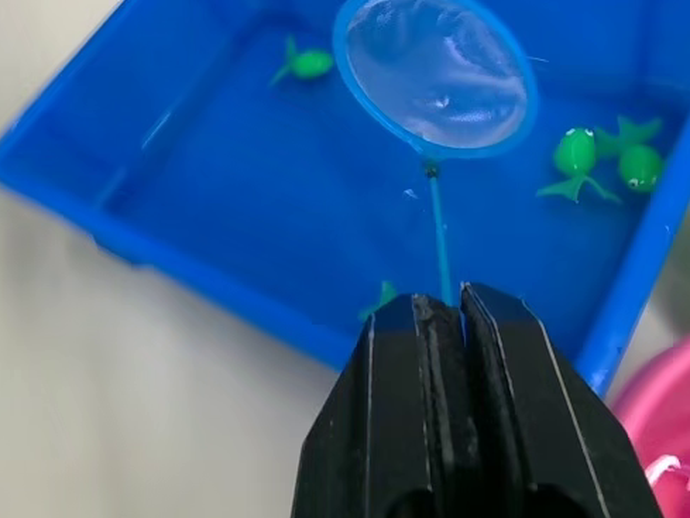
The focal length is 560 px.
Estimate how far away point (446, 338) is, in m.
0.07
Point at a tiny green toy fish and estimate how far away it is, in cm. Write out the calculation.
Position in the image: (576, 151)
Edges: (578, 129), (578, 201)
Size in pixels = 201 - 129 = 72 px
Actual size ≈ 3.1 cm
Distance from the camera = focal length * actual size / size in pixels = 560 * 3.1 / 72 = 24.1 cm
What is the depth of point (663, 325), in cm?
20.7
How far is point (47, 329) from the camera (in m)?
0.29
